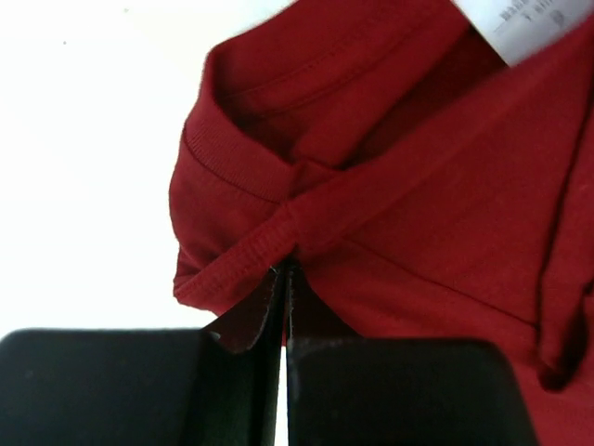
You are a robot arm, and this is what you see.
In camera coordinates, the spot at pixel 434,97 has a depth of 12.1 centimetres.
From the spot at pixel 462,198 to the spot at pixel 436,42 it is 5.4 centimetres.
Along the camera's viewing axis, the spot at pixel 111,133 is 13.9 centimetres out.
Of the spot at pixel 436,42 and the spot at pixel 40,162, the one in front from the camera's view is the spot at pixel 436,42.
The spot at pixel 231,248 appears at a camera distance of 14.5 centimetres.
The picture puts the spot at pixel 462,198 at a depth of 13.3 centimetres.
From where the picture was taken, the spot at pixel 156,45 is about 11.8 centimetres away.
